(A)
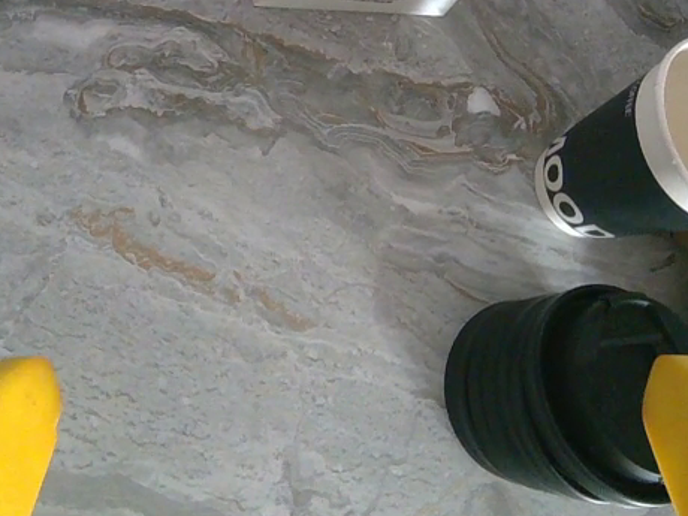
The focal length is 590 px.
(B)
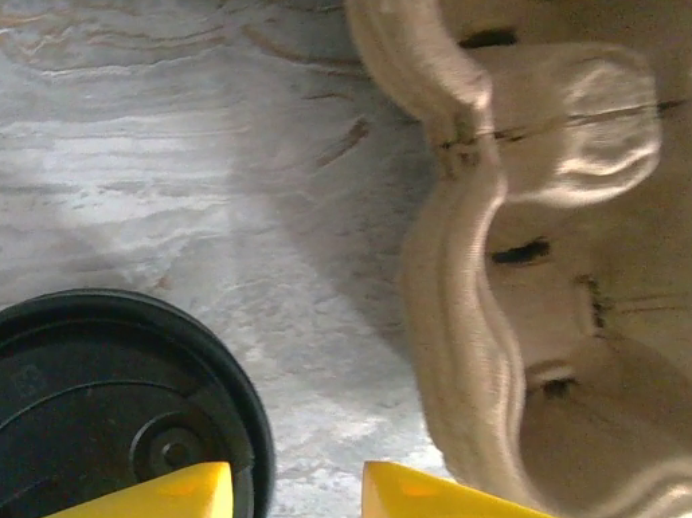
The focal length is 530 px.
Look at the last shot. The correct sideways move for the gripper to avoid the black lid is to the right.
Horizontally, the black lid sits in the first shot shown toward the right.
